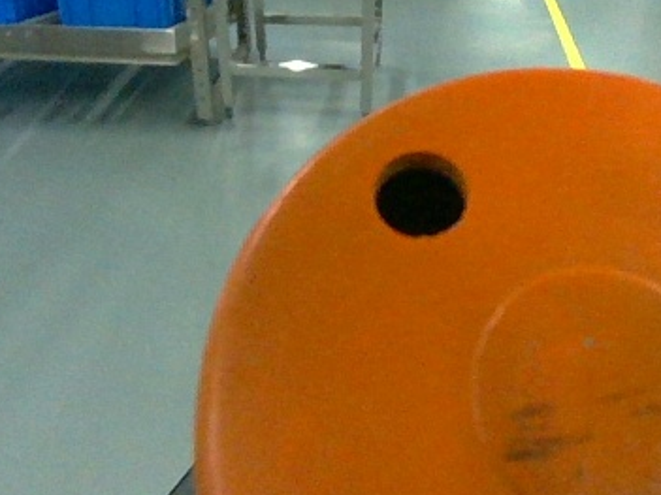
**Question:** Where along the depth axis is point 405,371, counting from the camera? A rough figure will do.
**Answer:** 71 millimeters

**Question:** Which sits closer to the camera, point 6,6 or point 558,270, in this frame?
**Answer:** Point 558,270

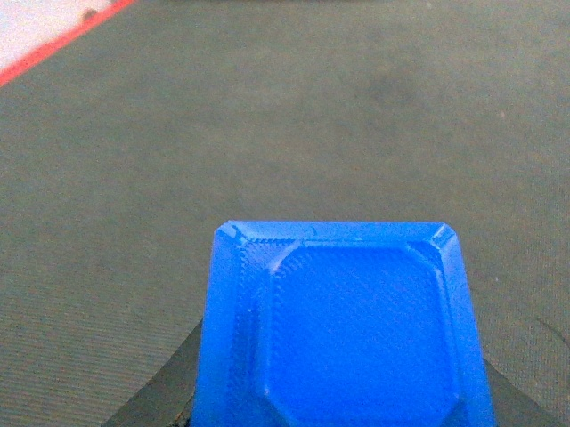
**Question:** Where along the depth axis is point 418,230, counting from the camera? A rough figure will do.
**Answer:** 68 millimeters

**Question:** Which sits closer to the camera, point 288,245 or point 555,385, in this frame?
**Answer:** Point 288,245

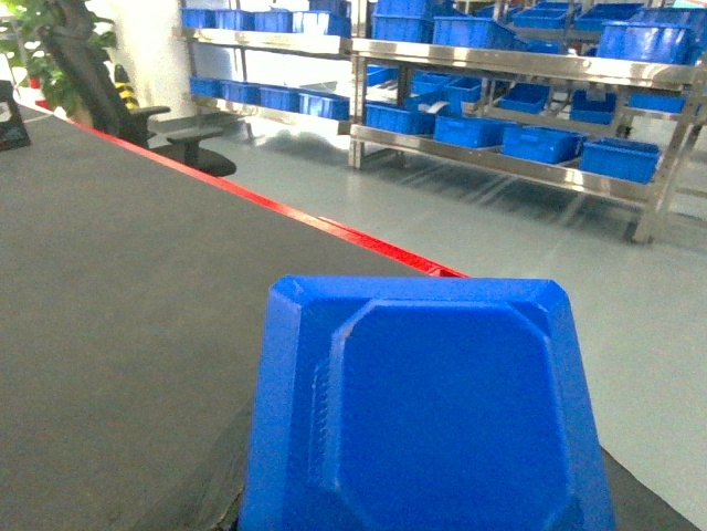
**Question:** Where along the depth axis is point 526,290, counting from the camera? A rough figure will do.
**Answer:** 69 millimeters

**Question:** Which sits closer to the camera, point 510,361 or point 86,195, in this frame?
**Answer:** Point 510,361

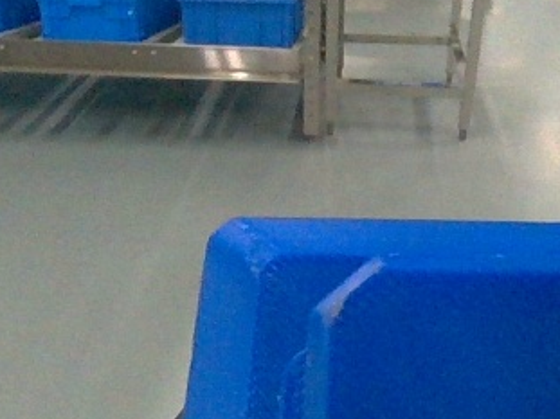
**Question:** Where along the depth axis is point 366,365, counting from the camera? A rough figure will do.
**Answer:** 60 millimeters

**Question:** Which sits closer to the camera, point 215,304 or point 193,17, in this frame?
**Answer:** Point 215,304

